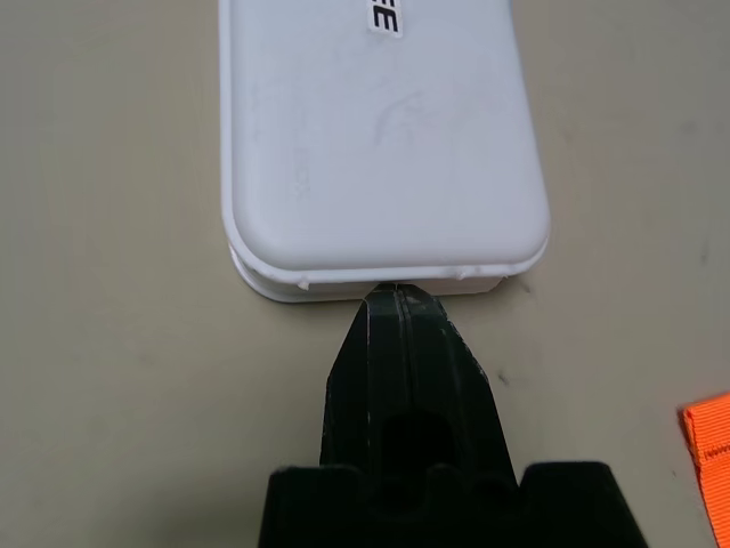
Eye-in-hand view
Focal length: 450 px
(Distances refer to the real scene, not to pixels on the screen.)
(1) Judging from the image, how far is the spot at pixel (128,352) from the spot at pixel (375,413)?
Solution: 6.6 cm
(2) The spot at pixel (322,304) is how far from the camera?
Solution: 11.9 cm
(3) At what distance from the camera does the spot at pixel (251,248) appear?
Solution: 9.8 cm
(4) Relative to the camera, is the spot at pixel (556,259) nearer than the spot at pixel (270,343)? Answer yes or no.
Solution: no
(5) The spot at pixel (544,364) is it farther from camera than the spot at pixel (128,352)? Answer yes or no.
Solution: yes
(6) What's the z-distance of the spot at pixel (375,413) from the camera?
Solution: 7.3 cm
